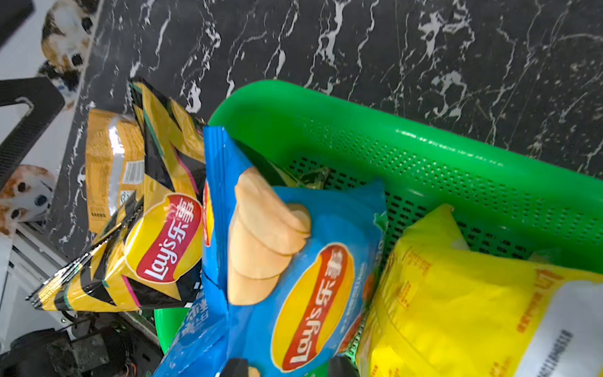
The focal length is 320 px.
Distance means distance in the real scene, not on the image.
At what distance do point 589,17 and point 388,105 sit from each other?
166 millimetres

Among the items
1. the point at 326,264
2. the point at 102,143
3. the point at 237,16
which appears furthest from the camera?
the point at 102,143

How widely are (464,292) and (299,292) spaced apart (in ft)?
0.266

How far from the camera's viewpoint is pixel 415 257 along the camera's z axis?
7.86 inches

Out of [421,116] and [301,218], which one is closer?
[301,218]

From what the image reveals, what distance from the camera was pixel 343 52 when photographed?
34.7cm

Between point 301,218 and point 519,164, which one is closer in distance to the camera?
point 301,218

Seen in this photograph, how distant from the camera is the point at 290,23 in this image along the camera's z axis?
37.2 cm

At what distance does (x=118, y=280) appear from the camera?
18.9 centimetres

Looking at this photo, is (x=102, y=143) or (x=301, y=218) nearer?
(x=301, y=218)

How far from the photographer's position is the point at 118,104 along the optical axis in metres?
0.475

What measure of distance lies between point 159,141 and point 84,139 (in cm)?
41.1

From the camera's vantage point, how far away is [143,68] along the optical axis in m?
0.458

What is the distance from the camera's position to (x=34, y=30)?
49.8cm

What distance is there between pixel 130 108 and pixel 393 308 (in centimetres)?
44.7

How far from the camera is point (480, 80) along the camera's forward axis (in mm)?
298

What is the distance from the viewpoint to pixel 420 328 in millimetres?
172

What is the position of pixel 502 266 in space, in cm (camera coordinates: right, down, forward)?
(9.1, 3.3, 14.9)

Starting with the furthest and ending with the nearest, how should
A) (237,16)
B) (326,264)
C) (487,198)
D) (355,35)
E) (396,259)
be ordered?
1. (237,16)
2. (355,35)
3. (487,198)
4. (396,259)
5. (326,264)

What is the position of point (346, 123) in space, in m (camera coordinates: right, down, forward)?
(0.033, -0.046, 0.247)

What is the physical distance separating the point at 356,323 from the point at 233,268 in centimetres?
13.7

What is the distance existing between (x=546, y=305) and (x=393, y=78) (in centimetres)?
24.7

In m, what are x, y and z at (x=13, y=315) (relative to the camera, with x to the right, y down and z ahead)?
(-0.524, 0.215, 0.558)
